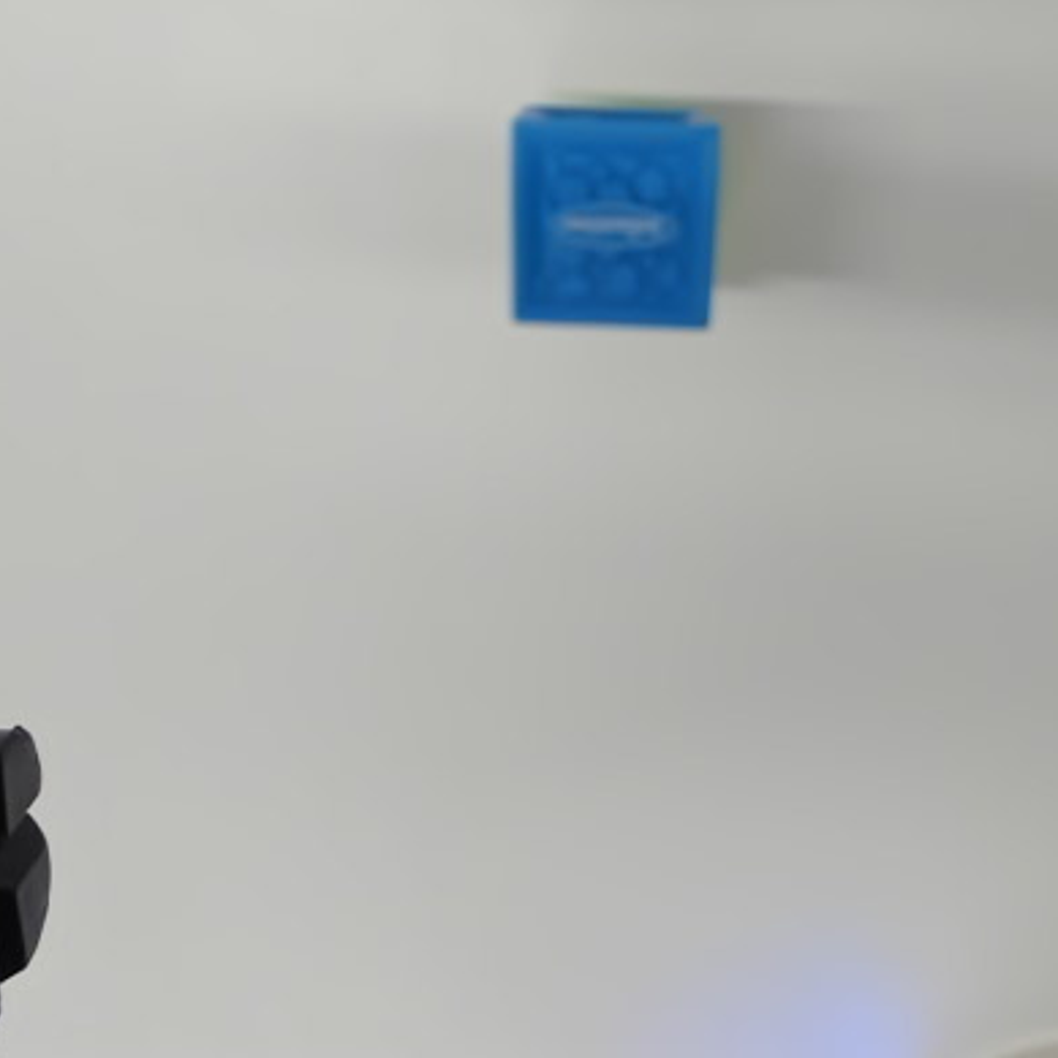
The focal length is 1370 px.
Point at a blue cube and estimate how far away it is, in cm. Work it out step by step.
Location: (616, 186)
Opposite edges: (612, 321), (618, 108)
Size in the image = sqrt((618 - 612)^2 + (321 - 108)^2) = 213 px
True size ≈ 5.5 cm
Depth = focal length * true size / size in the image = 1370 * 5.5 / 213 = 35.4 cm
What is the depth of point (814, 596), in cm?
50.0
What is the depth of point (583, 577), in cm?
49.9
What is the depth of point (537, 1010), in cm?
55.1
